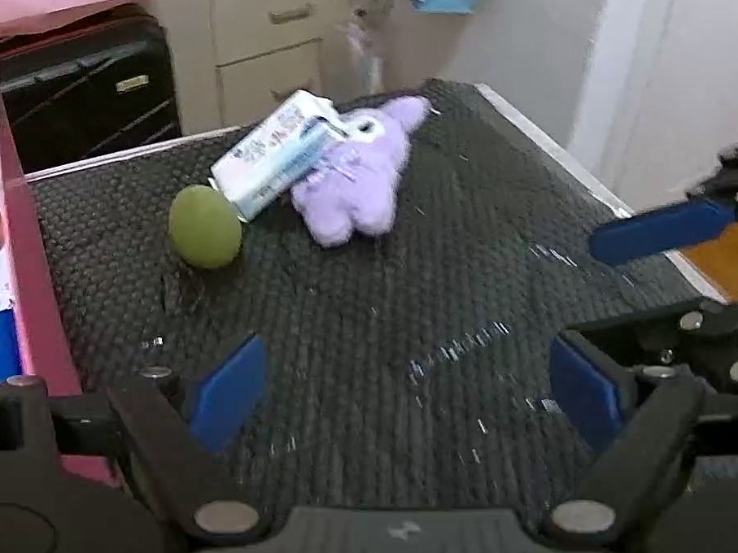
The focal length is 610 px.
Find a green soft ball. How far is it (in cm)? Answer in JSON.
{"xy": [204, 226], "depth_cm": 31.2}
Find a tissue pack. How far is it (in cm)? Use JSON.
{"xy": [273, 163], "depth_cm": 35.0}
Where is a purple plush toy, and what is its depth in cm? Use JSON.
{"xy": [358, 184], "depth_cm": 34.6}
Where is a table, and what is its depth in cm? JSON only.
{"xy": [394, 316], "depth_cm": 31.6}
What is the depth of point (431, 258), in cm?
35.2
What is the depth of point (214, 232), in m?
0.315
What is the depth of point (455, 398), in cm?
27.9
